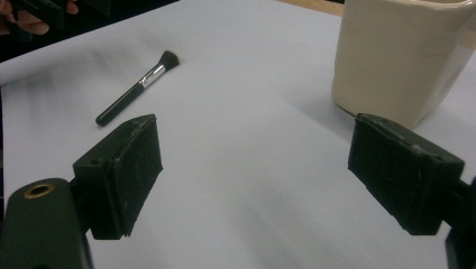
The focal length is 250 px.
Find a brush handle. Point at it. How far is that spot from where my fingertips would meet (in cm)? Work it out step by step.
Where the fingertips would meet: at (256, 148), depth ≈ 11.2 cm
Brush handle: at (108, 114), depth ≈ 27.8 cm
Ahead = object depth - fingertip depth = 27.8 - 11.2 = 16.6 cm
Right of the fingertips ≈ -15.7 cm
Down from the fingertips ≈ -2.9 cm
Straight-line distance = √(ahead² + right² + down²) = √(16.6² + (-15.7)² + (-2.9)²) = 23.0 cm
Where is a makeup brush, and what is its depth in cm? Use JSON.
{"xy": [168, 58], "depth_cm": 34.7}
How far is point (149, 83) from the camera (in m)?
0.330
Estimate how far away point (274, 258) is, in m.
0.156
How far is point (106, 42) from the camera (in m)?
0.459
